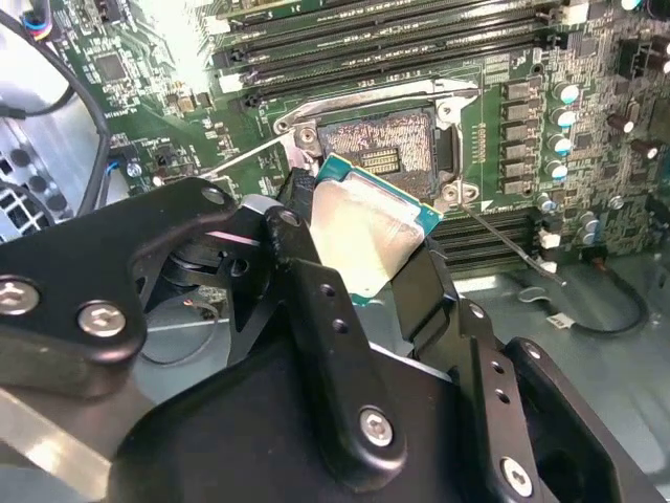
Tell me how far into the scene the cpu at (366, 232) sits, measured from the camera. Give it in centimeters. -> 14.3 centimeters
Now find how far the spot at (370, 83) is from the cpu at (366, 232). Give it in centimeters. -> 9.4 centimeters
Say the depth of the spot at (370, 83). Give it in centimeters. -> 20.0 centimeters
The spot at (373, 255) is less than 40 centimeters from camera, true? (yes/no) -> yes
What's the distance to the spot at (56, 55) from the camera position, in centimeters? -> 18.9 centimeters
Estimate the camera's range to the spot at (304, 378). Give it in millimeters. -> 71 millimeters
